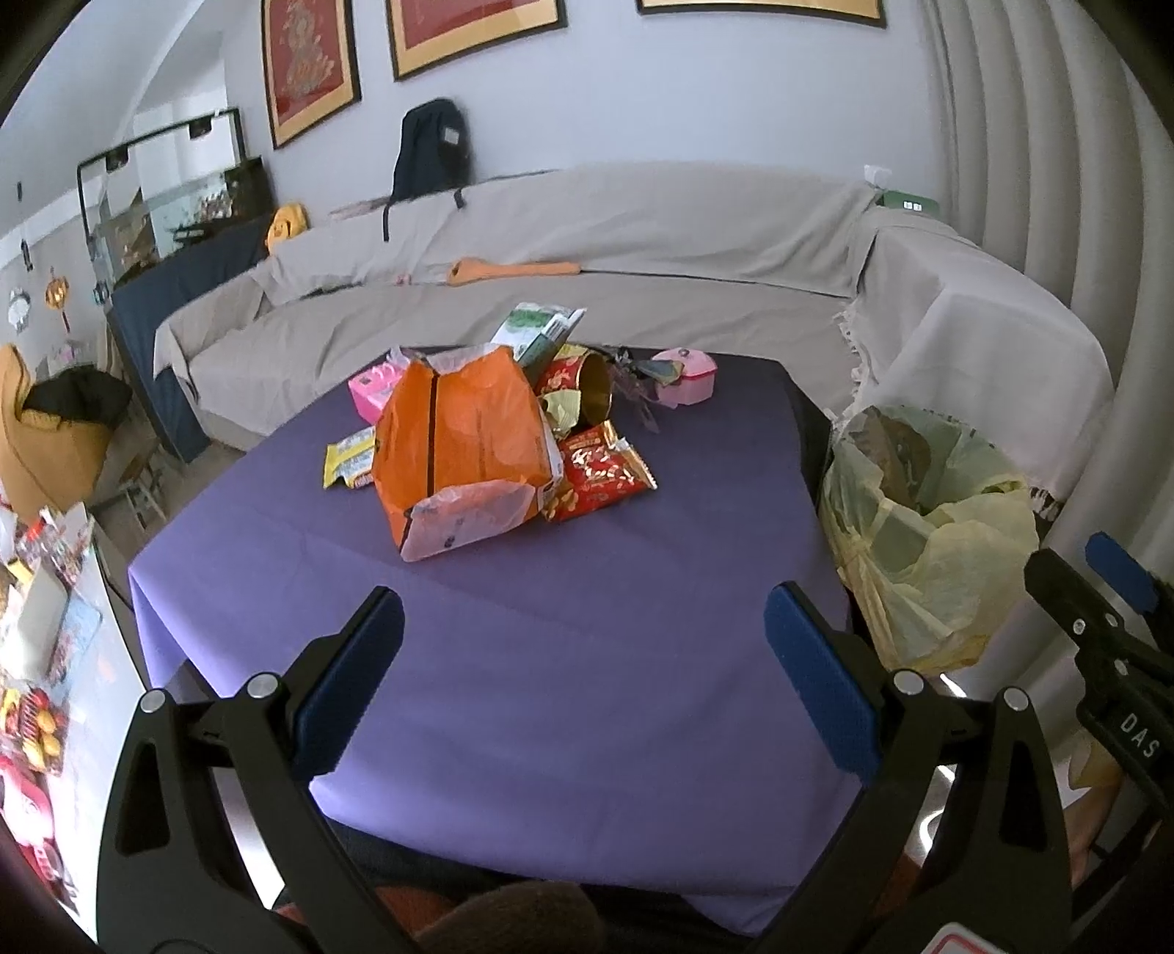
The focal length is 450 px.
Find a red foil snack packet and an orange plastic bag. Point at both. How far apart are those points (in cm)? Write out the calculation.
Red foil snack packet: at (605, 468), depth ≈ 32.4 cm
Orange plastic bag: at (467, 452), depth ≈ 30.8 cm
Gap in the image plane ≈ 9.8 cm
Depth gap = 32.4 − 30.8 = 1.6 cm
Distance = √(gap in the image plane² + depth gap²) = √(9.8² + 1.6²) = 9.9 cm
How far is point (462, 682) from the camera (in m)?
0.213
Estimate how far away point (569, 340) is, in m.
0.692
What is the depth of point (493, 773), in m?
0.171
